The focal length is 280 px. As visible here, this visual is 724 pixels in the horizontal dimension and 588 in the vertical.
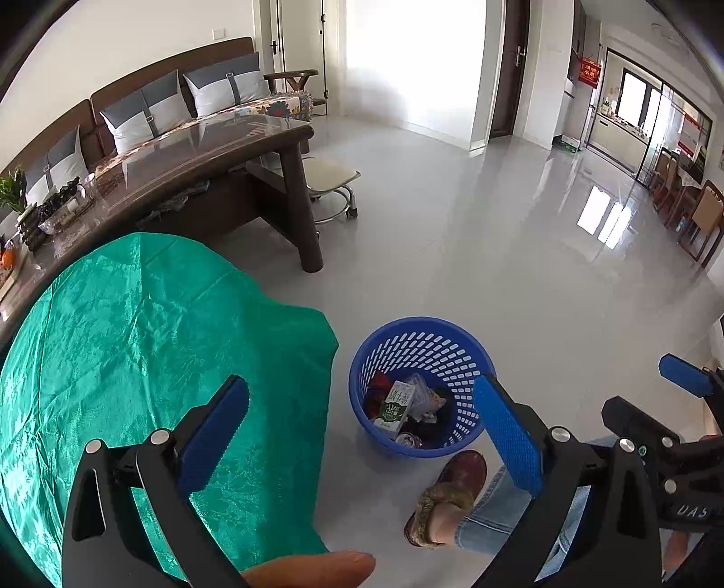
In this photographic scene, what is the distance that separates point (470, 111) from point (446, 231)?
4.402 feet

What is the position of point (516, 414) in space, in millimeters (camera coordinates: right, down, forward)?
(52, 37, 77)

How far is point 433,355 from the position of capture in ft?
1.88

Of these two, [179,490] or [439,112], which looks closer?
[179,490]

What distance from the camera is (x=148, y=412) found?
180mm

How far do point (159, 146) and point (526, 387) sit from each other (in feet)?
4.78

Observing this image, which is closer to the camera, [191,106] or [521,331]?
[521,331]

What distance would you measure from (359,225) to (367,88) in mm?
1983

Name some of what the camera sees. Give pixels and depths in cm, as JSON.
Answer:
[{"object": "brown slipper", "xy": [453, 488], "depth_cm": 43.2}, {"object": "round blue perforated plastic wastebasket", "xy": [418, 384], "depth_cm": 59.3}, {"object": "green patterned cloth", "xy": [148, 361], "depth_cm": 21.3}]

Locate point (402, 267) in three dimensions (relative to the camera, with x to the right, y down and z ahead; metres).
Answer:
(0.144, -0.125, 0.959)

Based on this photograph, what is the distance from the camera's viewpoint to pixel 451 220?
1170 millimetres

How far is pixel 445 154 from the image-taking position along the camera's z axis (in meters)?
1.75

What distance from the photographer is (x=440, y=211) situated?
1.21 m

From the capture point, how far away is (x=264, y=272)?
36.85 inches

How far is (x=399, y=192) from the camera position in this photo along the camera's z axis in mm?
1316

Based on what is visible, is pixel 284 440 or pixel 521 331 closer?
pixel 284 440

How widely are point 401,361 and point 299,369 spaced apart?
1.257 feet

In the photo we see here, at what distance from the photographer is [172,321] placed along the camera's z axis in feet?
0.81
